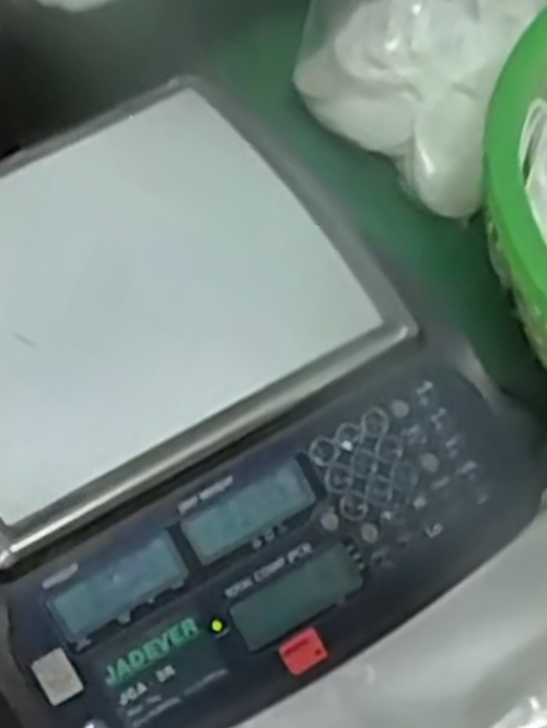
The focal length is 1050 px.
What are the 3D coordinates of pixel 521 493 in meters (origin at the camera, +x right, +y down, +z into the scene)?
(0.154, 0.082, 0.668)

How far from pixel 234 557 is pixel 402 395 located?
141 millimetres

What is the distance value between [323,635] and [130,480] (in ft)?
0.474

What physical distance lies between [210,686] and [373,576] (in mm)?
118

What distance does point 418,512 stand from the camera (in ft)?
2.079

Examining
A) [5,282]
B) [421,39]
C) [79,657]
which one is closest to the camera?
[79,657]

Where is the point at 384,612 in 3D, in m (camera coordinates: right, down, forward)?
(0.066, 0.147, 0.617)

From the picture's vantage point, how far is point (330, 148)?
85.3 cm

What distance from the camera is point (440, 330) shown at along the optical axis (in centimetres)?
66.1

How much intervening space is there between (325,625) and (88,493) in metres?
0.157

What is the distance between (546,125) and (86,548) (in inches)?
18.59

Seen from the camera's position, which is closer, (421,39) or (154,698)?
(154,698)

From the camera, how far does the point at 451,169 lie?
852mm

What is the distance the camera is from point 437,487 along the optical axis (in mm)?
639

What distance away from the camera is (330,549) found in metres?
0.614

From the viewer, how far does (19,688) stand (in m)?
0.544

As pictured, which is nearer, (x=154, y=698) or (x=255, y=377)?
(x=154, y=698)

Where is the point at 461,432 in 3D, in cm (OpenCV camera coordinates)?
(11.3, 4.3, 64.9)

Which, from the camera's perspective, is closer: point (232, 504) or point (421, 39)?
point (232, 504)

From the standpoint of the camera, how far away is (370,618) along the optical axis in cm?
61.4

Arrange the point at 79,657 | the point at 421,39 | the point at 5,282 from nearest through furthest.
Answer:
the point at 79,657, the point at 5,282, the point at 421,39

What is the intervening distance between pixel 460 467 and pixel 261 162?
0.225 meters

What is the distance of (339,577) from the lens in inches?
24.03
